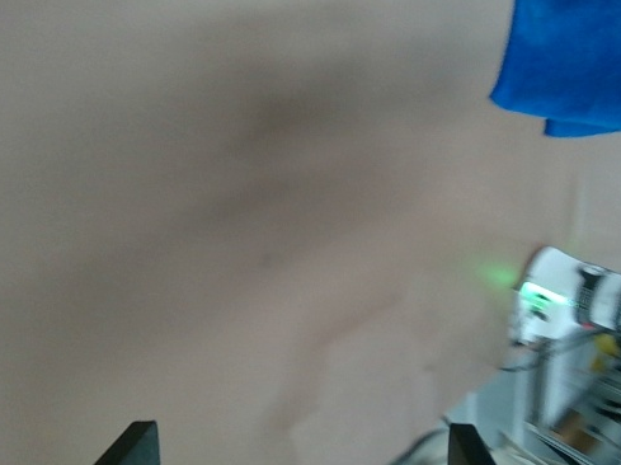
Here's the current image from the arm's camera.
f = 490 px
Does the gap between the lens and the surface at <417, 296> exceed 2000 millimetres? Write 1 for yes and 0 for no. 0
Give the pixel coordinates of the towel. <620, 45>
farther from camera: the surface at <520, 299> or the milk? I can't tell, because I don't see any milk.
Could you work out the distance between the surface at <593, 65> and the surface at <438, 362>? roughly 649 millimetres
